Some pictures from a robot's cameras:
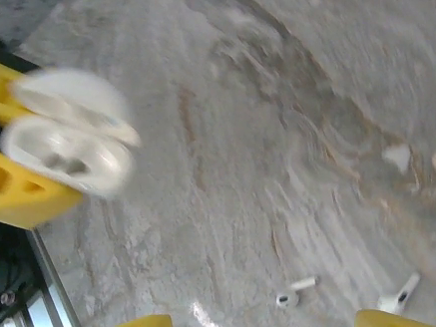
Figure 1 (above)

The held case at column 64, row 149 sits fifteen centimetres from the camera.
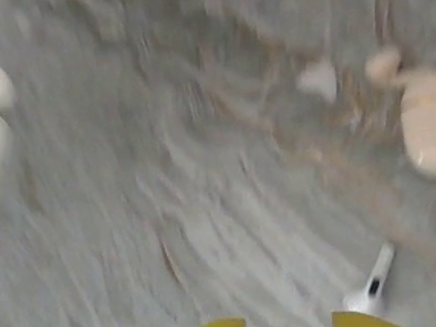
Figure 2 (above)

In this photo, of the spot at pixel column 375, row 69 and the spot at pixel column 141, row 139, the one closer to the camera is the spot at pixel column 375, row 69.
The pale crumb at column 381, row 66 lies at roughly twenty-six centimetres from the camera.
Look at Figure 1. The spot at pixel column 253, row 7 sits forty centimetres from the camera.
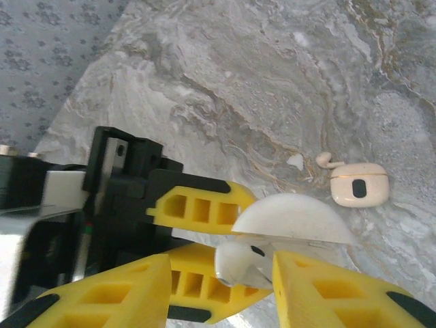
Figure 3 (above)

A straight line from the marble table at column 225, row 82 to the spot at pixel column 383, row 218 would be twenty-eight centimetres long.
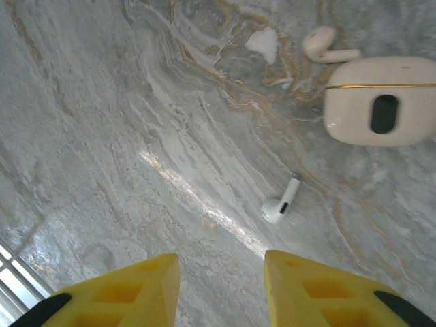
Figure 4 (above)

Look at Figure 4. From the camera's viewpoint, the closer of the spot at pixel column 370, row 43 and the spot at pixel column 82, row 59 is the spot at pixel column 370, row 43.
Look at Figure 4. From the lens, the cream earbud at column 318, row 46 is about fourteen centimetres away.
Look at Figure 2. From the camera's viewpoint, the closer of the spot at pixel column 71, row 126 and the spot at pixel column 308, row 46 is the spot at pixel column 308, row 46.
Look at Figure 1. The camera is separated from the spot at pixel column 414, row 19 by thirty-one centimetres.
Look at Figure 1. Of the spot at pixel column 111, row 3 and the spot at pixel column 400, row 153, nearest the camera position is the spot at pixel column 400, row 153.
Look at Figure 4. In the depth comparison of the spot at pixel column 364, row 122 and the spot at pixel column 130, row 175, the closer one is the spot at pixel column 364, row 122.
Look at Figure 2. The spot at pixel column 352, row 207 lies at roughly twenty-six centimetres from the camera.
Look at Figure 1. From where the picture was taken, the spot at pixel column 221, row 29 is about forty-one centimetres away.
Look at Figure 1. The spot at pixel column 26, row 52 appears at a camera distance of fifty-nine centimetres.
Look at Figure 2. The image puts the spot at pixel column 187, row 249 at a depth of twenty-nine centimetres.
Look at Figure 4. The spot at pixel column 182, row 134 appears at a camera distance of nineteen centimetres.
